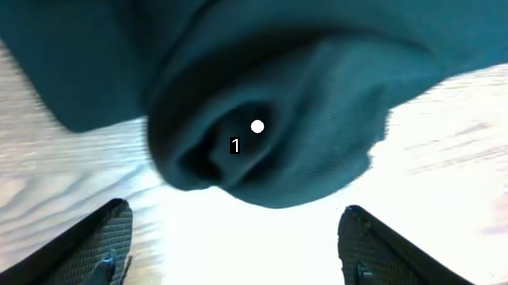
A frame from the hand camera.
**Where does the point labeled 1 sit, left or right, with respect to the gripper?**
Right.

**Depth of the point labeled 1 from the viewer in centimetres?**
19 cm.

